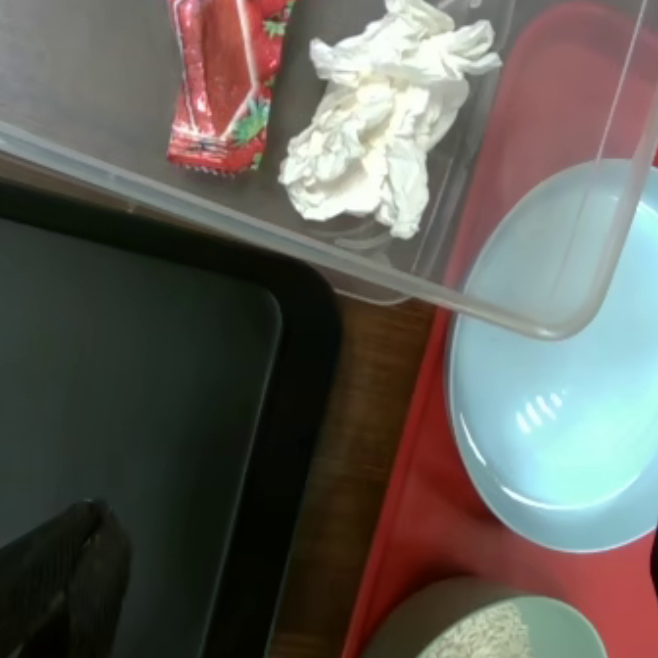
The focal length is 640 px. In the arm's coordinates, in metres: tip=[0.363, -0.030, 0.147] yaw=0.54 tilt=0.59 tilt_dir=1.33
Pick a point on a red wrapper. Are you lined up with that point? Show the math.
Red wrapper: at (226, 63)
Going straight down, the gripper lands at: (209, 378)
Error right in the image: about 0.002 m
Error up in the image: about 0.108 m
Image right, in the arm's axes = (cos(yaw), sin(yaw)) = (cos(0.54), sin(0.54)) = (0.858, 0.514)
Image up, in the arm's axes = (-sin(yaw), cos(yaw)) = (-0.514, 0.858)
Move = error right * image right + error up * image up = 0.002 * (0.858, 0.514) + 0.108 * (-0.514, 0.858) = (-0.054, 0.094) m
Target = tip + move = (0.363, -0.030) + (-0.054, 0.094) = (0.309, 0.064) m
Distance to move = sqrt((-0.054)^2 + 0.094^2) = 0.108 m
Lined up (within 0.02 m)? 0.108 >= 0.02, so no
